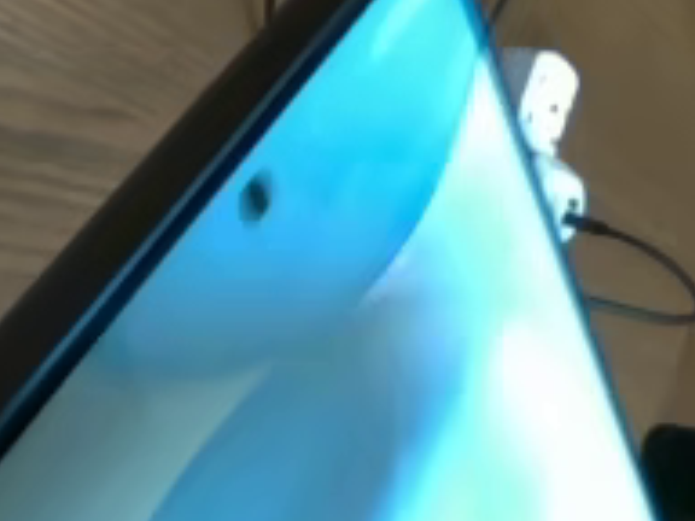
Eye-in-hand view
> how far the spot at (533,59) from the spot at (16,497)
(A) 98 mm (B) 583 mm (C) 177 mm (D) 321 mm
(B)
> Depth reading at the spot at (533,59)?
(A) 634 mm (B) 358 mm
(A)
> From this vantage point, how far off is the spot at (117,356)?
(A) 12 mm (B) 43 mm (C) 81 mm (D) 23 mm
(C)
> What's the as-the-crow-flies distance from the spot at (555,12) to the spot at (66,45)?
(A) 346 mm (B) 788 mm (C) 522 mm (D) 1190 mm
(A)
> What's the depth to the spot at (16,497)?
(A) 38 mm (B) 77 mm
(B)
> How far from the camera would you say the spot at (66,45) is?
(A) 240 mm (B) 424 mm
(B)
> The spot at (537,334) is how far from the camera?
(A) 263 mm (B) 128 mm
(B)
